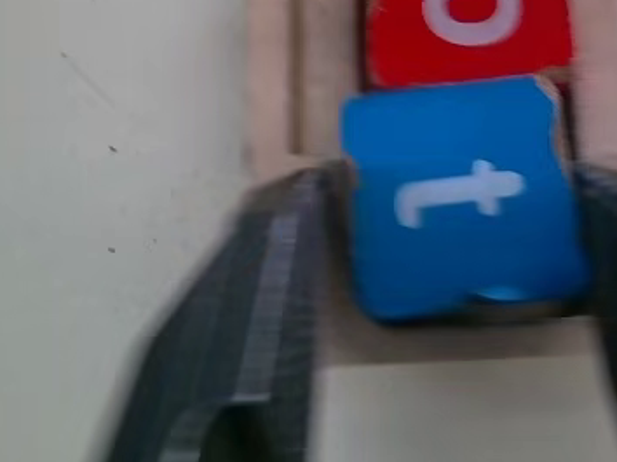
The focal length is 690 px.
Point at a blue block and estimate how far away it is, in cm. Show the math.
Location: (466, 211)
Edges: (352, 212), (570, 182)
Size in the image = √((570 - 352)² + (212 - 182)²) = 220 px
True size ≈ 2.9 cm
Distance from the camera = focal length × true size / size in the image = 690 × 2.9 / 220 = 9.1 cm
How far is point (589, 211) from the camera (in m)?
0.087
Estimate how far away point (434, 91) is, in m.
0.098
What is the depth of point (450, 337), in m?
0.100
